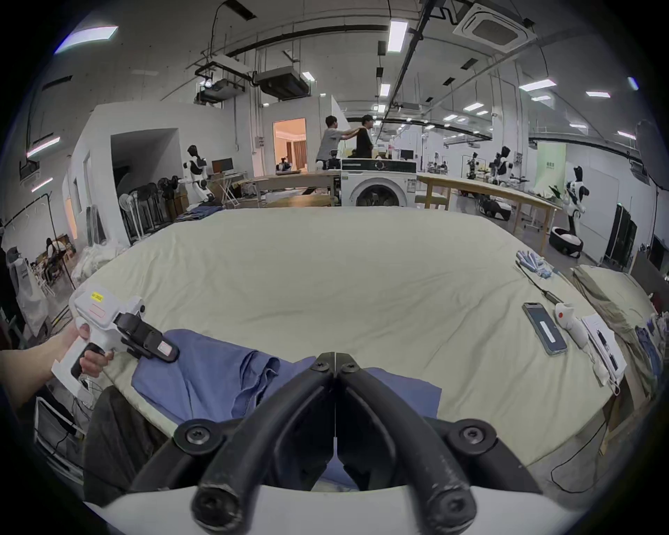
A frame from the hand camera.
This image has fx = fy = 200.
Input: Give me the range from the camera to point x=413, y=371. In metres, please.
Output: 0.23 meters
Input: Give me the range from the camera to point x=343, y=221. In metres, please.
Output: 0.81 meters
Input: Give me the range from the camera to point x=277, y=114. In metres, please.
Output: 4.95 meters
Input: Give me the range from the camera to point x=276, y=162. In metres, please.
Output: 5.87 meters
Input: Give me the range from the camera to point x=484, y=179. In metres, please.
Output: 4.71 meters
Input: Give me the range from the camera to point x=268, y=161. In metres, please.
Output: 5.77 meters
